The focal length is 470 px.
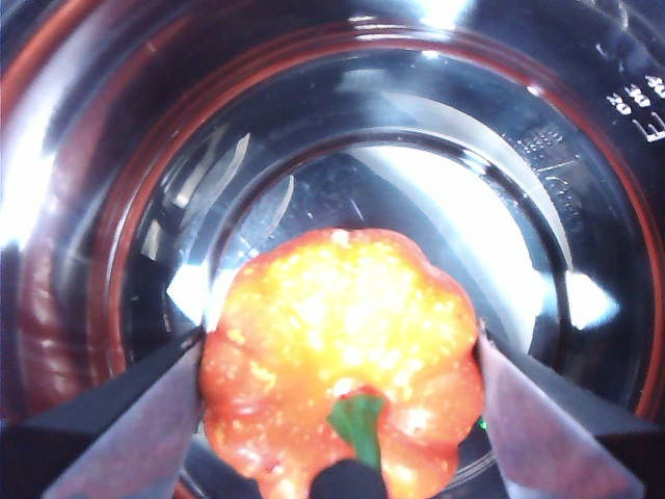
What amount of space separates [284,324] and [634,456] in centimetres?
6.9

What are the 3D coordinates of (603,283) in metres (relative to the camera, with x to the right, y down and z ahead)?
(0.093, 0.013, 0.167)

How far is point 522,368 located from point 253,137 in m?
0.110

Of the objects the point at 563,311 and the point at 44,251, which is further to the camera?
the point at 563,311

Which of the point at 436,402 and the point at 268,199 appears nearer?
the point at 436,402

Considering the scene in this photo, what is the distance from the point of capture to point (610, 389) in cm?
16.2

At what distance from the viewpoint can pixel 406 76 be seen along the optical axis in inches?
6.18

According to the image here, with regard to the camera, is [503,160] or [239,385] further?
[503,160]

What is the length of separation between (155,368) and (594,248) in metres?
0.148

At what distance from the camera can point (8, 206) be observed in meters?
0.104

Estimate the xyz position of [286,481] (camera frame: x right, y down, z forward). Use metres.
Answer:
(-0.012, 0.052, 0.105)

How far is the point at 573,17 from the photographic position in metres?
0.117

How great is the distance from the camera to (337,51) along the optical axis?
146 millimetres

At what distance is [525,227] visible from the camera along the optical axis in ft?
0.611

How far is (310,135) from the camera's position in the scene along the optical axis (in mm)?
172

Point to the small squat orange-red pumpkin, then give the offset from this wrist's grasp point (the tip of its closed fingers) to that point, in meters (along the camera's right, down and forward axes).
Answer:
(343, 344), offset (0.001, -0.004, -0.027)

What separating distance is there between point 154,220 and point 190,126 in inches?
1.26

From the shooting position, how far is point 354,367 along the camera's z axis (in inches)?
4.21
